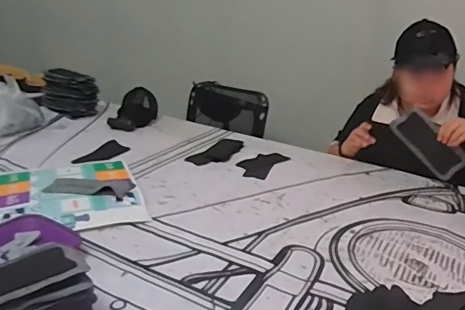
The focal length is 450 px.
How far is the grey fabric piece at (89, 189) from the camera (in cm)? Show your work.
Endpoints: (44, 187), (133, 189)
True size: about 23.2 cm
Apparent size = sqrt((133 - 44)^2 + (189 - 187)^2) = 89 px
Distance from the camera = focal length * true size / apparent size = 450 * 23.2 / 89 = 117.3 cm
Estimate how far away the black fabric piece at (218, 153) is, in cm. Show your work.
Endpoints: (195, 165), (242, 140)
True size: about 17.5 cm
Apparent size = sqrt((242 - 195)^2 + (165 - 140)^2) = 53 px
Distance from the camera = focal length * true size / apparent size = 450 * 17.5 / 53 = 148.6 cm
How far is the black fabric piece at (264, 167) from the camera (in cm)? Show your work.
Endpoints: (243, 175), (289, 157)
True size: about 15.7 cm
Apparent size = sqrt((289 - 243)^2 + (175 - 157)^2) = 49 px
Distance from the camera = focal length * true size / apparent size = 450 * 15.7 / 49 = 144.2 cm
